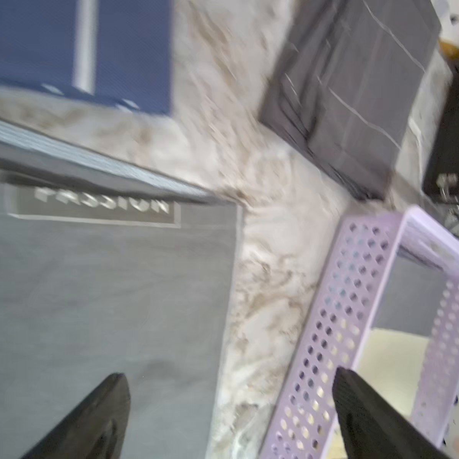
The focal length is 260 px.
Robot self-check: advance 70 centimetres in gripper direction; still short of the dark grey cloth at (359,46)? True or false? false
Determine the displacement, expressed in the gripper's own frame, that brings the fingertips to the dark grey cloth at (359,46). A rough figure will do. 15 centimetres right, then 13 centimetres up, then 29 centimetres forward
